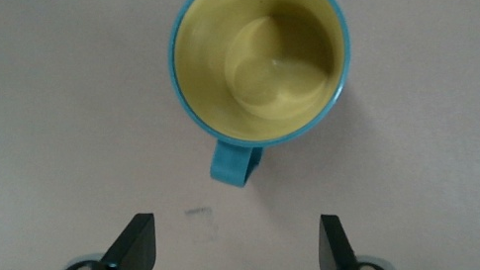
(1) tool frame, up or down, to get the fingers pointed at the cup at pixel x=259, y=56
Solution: Move the gripper up.
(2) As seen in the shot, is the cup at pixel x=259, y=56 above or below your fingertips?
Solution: In the shot, the cup at pixel x=259, y=56 is above the fingertips.
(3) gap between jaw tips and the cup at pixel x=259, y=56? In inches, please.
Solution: Around 5.4 in, I'd say.
